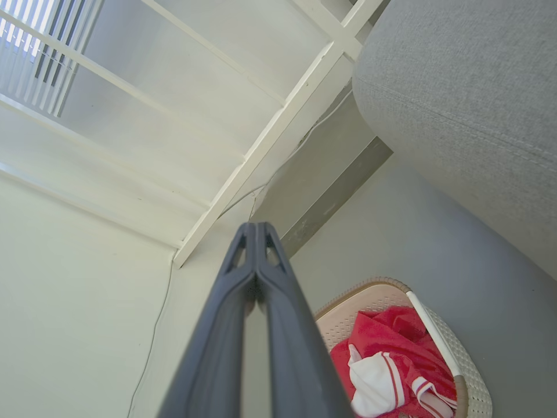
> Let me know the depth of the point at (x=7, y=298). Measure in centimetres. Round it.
69 centimetres
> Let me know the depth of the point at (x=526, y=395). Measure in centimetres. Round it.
37 centimetres
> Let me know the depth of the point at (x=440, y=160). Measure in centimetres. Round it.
29 centimetres
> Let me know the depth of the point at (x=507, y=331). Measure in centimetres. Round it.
41 centimetres
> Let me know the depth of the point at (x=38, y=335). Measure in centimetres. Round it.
72 centimetres
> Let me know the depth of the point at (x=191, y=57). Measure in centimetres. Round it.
84 centimetres
